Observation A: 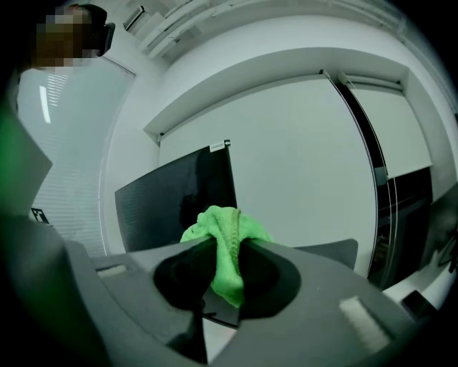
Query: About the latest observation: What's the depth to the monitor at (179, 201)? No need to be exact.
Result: ~17 cm
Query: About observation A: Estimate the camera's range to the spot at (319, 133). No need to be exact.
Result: ~36 cm
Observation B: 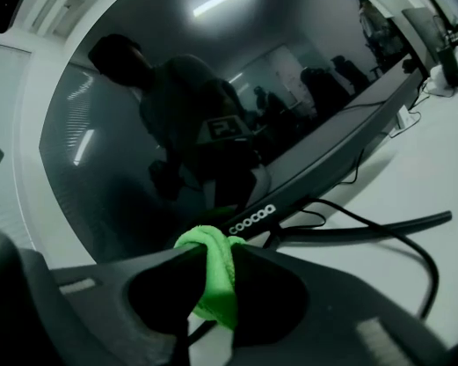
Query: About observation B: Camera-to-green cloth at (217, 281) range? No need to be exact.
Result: ~9 cm
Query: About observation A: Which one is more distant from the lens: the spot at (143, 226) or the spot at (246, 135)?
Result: The spot at (246, 135)
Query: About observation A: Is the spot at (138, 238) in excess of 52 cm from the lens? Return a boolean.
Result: False
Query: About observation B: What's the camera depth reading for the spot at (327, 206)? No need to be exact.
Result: ~19 cm
